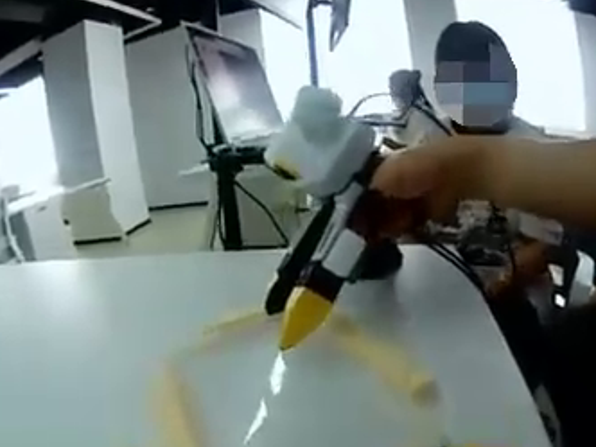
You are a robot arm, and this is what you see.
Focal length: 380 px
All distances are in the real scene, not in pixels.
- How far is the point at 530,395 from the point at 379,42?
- roughly 4.56 meters
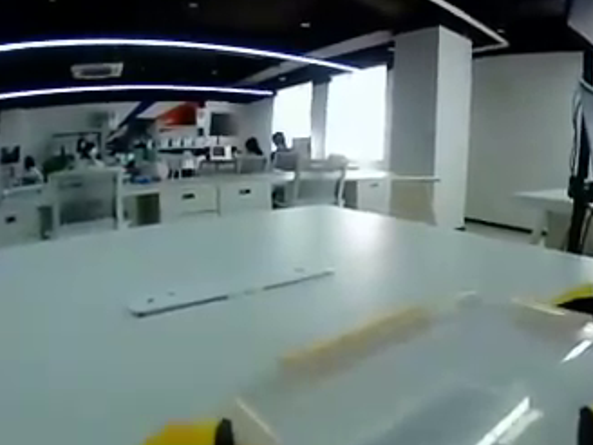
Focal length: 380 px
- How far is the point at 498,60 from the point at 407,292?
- roughly 5.11 meters
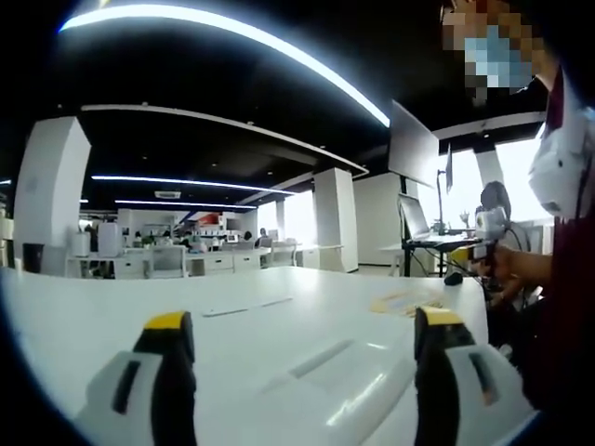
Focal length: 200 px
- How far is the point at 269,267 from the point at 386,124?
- roughly 2.96 meters
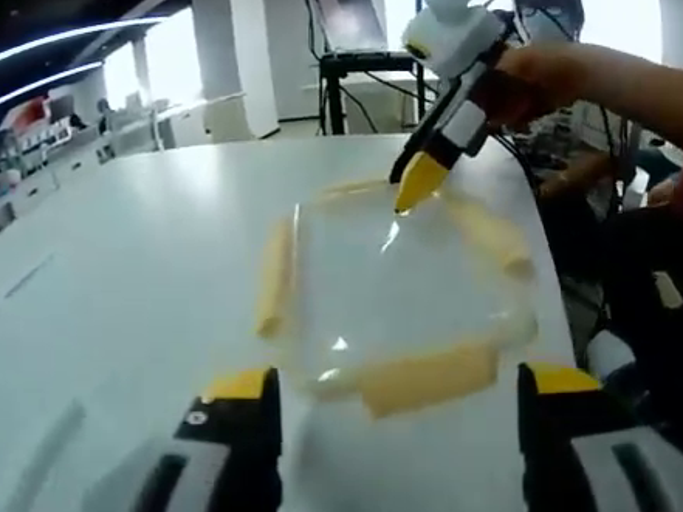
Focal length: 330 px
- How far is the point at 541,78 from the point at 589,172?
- roughly 0.53 meters
